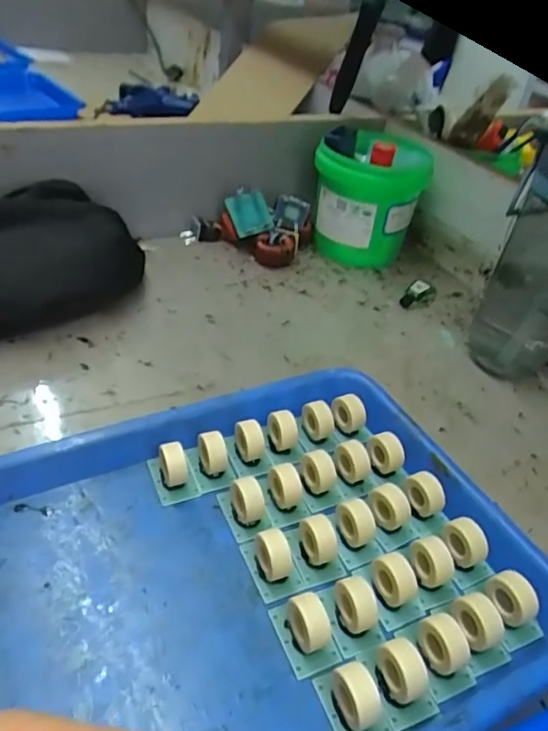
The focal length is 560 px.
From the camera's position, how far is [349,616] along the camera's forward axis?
303 mm

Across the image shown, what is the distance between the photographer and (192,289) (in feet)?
1.866

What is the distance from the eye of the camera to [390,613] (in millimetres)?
317

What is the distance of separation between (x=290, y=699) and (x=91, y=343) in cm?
32.2

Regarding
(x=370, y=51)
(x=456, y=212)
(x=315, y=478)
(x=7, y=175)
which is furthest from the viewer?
(x=370, y=51)

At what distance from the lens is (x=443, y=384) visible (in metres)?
0.488

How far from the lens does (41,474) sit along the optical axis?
0.352 m

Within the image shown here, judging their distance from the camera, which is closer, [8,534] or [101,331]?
[8,534]

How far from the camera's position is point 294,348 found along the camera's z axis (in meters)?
0.505

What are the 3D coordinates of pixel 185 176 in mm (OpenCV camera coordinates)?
(-102, -217, 646)

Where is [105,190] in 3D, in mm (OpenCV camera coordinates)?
(-189, -197, 632)

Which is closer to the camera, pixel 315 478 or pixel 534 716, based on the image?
pixel 534 716

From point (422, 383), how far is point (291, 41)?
0.716 m

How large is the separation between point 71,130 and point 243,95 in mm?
586

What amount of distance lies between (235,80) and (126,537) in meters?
0.880

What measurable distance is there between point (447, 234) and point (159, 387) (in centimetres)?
37.0

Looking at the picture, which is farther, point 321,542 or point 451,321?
point 451,321

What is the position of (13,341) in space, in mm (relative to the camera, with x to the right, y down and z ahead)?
(-219, -20, 472)

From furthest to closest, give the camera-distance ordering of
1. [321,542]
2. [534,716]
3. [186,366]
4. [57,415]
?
1. [186,366]
2. [57,415]
3. [321,542]
4. [534,716]

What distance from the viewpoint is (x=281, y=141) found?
0.656m

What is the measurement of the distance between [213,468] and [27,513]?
116 millimetres

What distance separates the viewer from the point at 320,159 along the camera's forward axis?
60.8 centimetres

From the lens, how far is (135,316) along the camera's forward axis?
1.705 feet
